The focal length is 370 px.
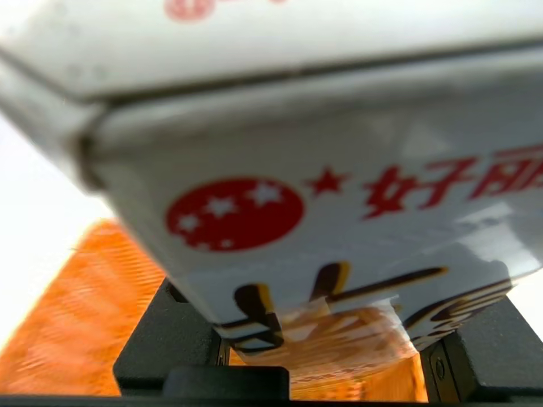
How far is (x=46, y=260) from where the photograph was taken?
17.45 inches

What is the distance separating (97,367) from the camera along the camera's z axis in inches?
12.74

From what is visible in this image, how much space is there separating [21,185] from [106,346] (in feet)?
0.594

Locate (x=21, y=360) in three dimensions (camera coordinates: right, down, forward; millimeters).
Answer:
(-180, 114, 269)

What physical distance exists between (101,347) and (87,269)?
71 millimetres

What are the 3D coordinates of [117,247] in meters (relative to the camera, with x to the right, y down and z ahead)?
(-0.146, 0.042, 0.354)

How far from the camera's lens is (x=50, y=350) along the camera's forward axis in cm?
28.9

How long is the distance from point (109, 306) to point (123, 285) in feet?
0.076

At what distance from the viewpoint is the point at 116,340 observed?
1.132 feet

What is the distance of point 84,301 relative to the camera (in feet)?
1.055

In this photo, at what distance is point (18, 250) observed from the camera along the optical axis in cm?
45.7

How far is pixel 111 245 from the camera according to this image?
0.349 m

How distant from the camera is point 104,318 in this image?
0.338m

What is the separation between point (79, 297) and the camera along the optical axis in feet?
1.043

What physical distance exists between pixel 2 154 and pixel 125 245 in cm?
13.6

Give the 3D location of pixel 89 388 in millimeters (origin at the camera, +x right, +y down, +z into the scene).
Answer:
(-153, 157, 312)

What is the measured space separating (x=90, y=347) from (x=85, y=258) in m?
0.077

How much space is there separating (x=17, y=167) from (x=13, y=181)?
0.092 feet
